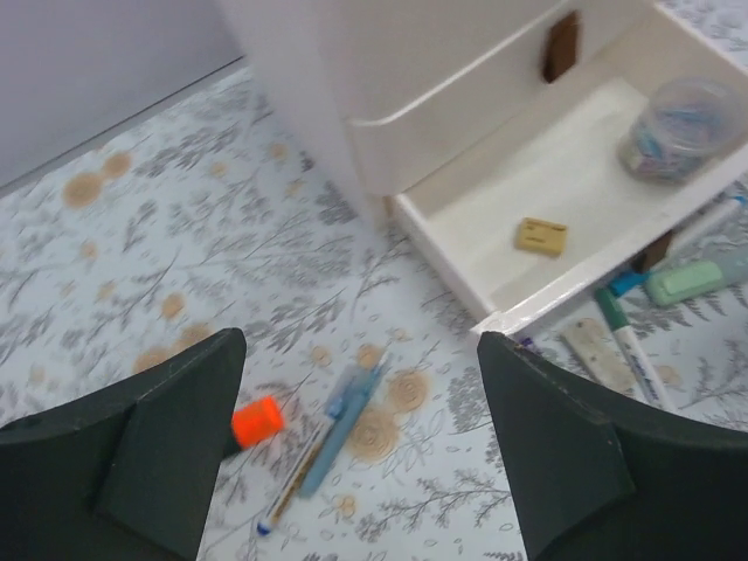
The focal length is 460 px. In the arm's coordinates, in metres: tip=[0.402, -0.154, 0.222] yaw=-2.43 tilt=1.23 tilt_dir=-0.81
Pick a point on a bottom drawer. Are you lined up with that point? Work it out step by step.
Bottom drawer: pixel (549, 166)
Where the gripper would land if lowered vertically: (394, 403)
Error right in the picture ≈ 0.130 m
Error up in the picture ≈ 0.185 m
Picture right, in the arm's axes = (cos(yaw), sin(yaw)) = (cos(-2.43), sin(-2.43)) = (-0.757, -0.653)
Picture up, in the arm's axes = (-sin(yaw), cos(yaw)) = (0.653, -0.757)
Move = error right × picture right + error up × picture up = 0.130 × (-0.757, -0.653) + 0.185 × (0.653, -0.757) = (0.022, -0.225) m
New position = tip + move = (0.402, -0.154) + (0.022, -0.225) = (0.424, -0.379) m
Length of the move = √(0.022² + (-0.225)²) = 0.226 m
Lined up (within 0.02 m)? 0.226 ≥ 0.02, so no
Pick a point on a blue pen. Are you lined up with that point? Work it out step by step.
Blue pen: pixel (362, 392)
Where the gripper would land if lowered vertically: (394, 403)
Error right in the picture ≈ -0.023 m
Error up in the picture ≈ 0.008 m
Picture right, in the arm's axes = (cos(yaw), sin(yaw)) = (cos(-2.43), sin(-2.43)) = (-0.757, -0.653)
Picture up, in the arm's axes = (-sin(yaw), cos(yaw)) = (0.653, -0.757)
Move = error right × picture right + error up × picture up = -0.023 × (-0.757, -0.653) + 0.008 × (0.653, -0.757) = (0.023, 0.009) m
New position = tip + move = (0.402, -0.154) + (0.023, 0.009) = (0.425, -0.145) m
Length of the move = √(0.023² + 0.009²) = 0.025 m
Lined up (within 0.02 m)? 0.025 ≥ 0.02, so no
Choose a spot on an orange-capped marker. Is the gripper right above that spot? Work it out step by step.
Orange-capped marker: pixel (258, 421)
Where the gripper would land if lowered vertically: (394, 403)
Error right in the picture ≈ -0.098 m
Error up in the picture ≈ -0.014 m
Picture right, in the arm's axes = (cos(yaw), sin(yaw)) = (cos(-2.43), sin(-2.43)) = (-0.757, -0.653)
Picture up, in the arm's axes = (-sin(yaw), cos(yaw)) = (0.653, -0.757)
Move = error right × picture right + error up × picture up = -0.098 × (-0.757, -0.653) + (-0.014) × (0.653, -0.757) = (0.065, 0.075) m
New position = tip + move = (0.402, -0.154) + (0.065, 0.075) = (0.467, -0.079) m
Length of the move = √(0.065² + 0.075²) = 0.099 m
Lined up (within 0.02 m)? 0.099 ≥ 0.02, so no
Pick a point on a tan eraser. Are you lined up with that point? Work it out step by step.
Tan eraser: pixel (541, 236)
Where the gripper would land if lowered vertically: (394, 403)
Error right in the picture ≈ 0.113 m
Error up in the picture ≈ 0.117 m
Picture right, in the arm's axes = (cos(yaw), sin(yaw)) = (cos(-2.43), sin(-2.43)) = (-0.757, -0.653)
Picture up, in the arm's axes = (-sin(yaw), cos(yaw)) = (0.653, -0.757)
Move = error right × picture right + error up × picture up = 0.113 × (-0.757, -0.653) + 0.117 × (0.653, -0.757) = (-0.009, -0.162) m
New position = tip + move = (0.402, -0.154) + (-0.009, -0.162) = (0.393, -0.316) m
Length of the move = √((-0.009)² + (-0.162)²) = 0.162 m
Lined up (within 0.02 m)? 0.162 ≥ 0.02, so no
